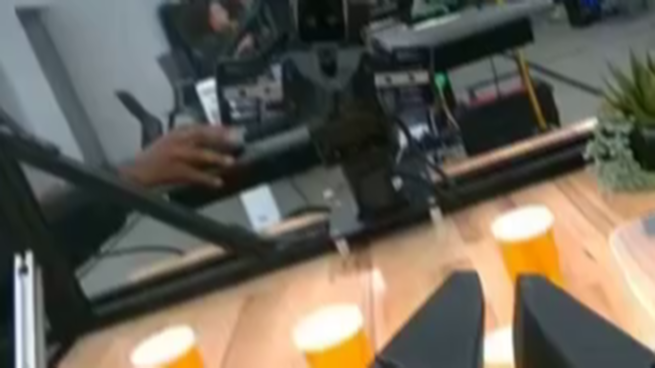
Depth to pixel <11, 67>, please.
474.3 cm
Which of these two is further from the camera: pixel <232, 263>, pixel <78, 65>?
Pixel <78, 65>
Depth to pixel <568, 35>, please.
456.8 cm
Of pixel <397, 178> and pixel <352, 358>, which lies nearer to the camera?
Pixel <352, 358>
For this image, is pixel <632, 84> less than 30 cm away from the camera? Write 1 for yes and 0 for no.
0
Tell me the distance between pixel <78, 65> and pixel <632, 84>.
458.9 cm
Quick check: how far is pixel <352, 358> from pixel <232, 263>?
38.7 cm
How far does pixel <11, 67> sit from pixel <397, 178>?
453.8 cm
